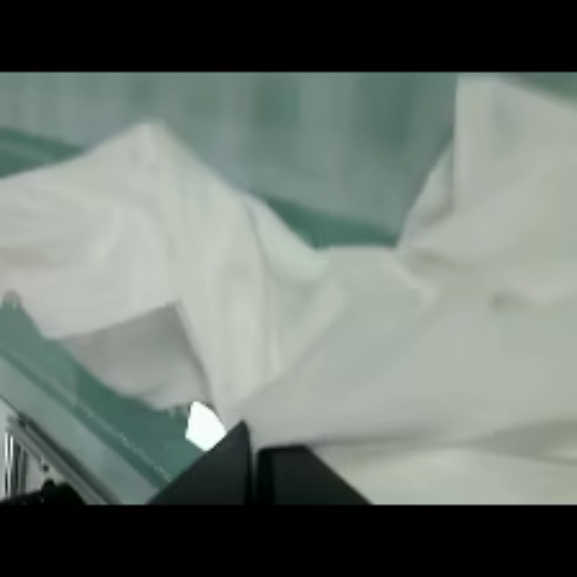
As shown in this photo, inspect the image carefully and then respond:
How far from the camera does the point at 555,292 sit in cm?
27.6

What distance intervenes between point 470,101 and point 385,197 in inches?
2.58

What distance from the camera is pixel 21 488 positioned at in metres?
0.804

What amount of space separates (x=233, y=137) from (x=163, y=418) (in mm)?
252

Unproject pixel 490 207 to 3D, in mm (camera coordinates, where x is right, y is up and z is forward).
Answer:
(118, 55, 289)

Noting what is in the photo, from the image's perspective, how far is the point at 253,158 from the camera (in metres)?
0.402

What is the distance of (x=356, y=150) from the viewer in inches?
13.44

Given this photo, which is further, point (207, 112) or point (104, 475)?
point (104, 475)

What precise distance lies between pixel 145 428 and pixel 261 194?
262mm

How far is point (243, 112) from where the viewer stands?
15.87 inches

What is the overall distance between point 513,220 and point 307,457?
7.33 inches

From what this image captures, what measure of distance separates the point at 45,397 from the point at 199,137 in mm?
411

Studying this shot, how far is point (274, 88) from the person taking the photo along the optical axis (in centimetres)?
38.0

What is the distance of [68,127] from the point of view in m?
0.578

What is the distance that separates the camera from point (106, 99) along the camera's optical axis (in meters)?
0.521

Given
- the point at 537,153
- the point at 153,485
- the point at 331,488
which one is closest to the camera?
the point at 331,488

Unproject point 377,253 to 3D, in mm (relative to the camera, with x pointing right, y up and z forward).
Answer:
(72, 38, 336)

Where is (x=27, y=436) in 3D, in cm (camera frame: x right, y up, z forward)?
(-28.8, -15.0, 76.2)

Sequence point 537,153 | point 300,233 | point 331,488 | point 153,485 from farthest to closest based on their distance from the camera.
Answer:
1. point 153,485
2. point 300,233
3. point 537,153
4. point 331,488

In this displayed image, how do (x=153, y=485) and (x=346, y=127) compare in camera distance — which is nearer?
(x=346, y=127)

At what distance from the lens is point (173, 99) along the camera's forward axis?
455 millimetres

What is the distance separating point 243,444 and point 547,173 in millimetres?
199

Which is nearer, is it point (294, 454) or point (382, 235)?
point (294, 454)
